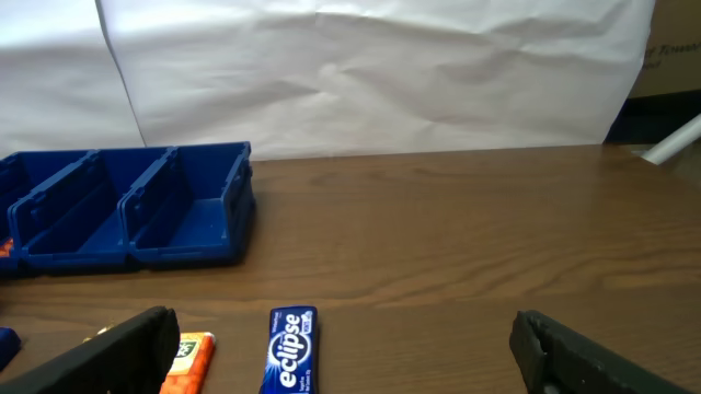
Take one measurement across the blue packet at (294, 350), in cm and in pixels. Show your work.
Actual size ≈ 3.6 cm
Edge pixels: (267, 349), (316, 351)
Apparent size = √((316 − 267)² + (351 − 349)²) = 49 px
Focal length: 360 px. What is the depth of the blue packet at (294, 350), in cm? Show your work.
Depth = focal length × actual size ÷ apparent size = 360 × 3.6 ÷ 49 = 26.4 cm
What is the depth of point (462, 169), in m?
0.569
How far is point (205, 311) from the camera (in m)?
0.326
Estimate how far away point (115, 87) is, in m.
0.533
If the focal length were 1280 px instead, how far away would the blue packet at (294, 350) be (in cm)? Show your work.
Depth = focal length × actual size ÷ apparent size = 1280 × 3.6 ÷ 49 = 94.0 cm
